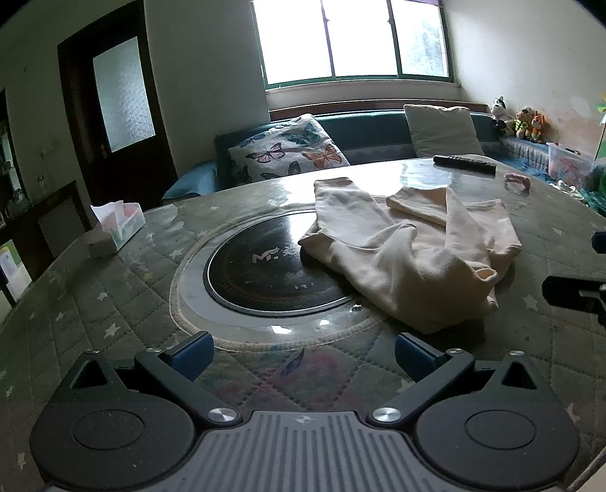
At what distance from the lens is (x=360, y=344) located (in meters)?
0.213

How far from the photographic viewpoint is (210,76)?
1.544m

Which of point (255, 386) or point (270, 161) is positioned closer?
point (255, 386)

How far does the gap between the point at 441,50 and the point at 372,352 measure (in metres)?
3.344

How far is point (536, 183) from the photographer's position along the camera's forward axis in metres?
0.461

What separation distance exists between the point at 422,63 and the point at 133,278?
315.7cm

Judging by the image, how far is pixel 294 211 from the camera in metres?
0.456

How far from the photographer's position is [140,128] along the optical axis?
75.06 inches

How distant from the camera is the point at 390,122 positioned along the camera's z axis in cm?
174.7

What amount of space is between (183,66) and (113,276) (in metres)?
1.860

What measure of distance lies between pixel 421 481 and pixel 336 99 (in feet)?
8.858

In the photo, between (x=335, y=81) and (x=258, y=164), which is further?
(x=335, y=81)

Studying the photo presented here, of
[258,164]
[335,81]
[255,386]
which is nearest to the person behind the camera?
[255,386]

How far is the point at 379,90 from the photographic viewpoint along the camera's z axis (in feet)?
7.264

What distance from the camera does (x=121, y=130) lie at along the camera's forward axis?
186.9 cm

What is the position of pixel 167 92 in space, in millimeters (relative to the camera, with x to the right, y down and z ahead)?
(-970, -1228, 1541)

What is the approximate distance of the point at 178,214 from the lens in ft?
1.794

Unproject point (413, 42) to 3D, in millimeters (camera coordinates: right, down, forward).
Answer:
(1112, -2293, 2052)

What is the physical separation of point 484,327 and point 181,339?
27.0 centimetres

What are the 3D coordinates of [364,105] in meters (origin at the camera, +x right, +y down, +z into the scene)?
(0.508, -1.375, 2.093)

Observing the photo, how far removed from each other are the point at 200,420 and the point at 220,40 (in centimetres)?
215.1

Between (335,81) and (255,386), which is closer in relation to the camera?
(255,386)

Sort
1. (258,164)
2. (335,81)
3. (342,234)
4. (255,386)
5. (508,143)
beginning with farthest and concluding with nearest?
(335,81) → (508,143) → (258,164) → (342,234) → (255,386)
